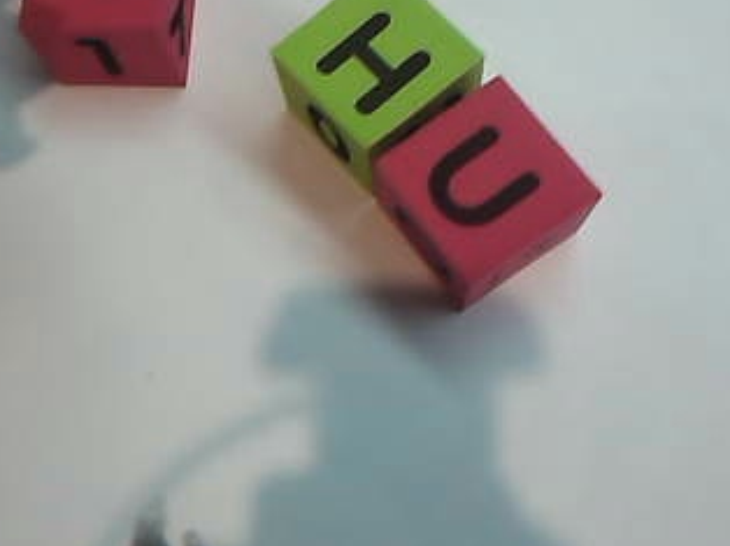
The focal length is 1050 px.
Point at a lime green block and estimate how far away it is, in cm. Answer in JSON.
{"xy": [377, 63], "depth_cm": 35.0}
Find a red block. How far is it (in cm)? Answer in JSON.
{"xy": [480, 184], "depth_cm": 33.0}
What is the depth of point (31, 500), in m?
0.37
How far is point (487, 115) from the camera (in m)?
0.34
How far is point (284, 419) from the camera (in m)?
0.36
